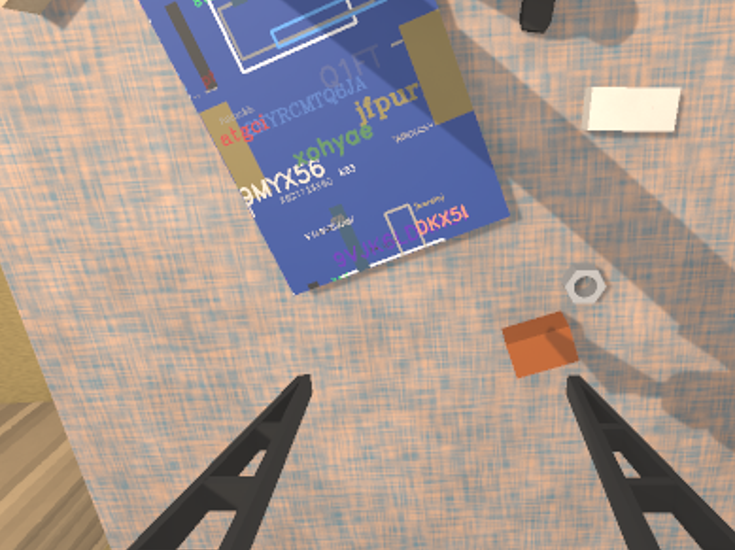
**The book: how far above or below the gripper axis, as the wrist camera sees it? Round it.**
Up 10 cm

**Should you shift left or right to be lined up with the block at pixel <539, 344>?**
Right

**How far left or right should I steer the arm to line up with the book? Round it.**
Left 7 cm

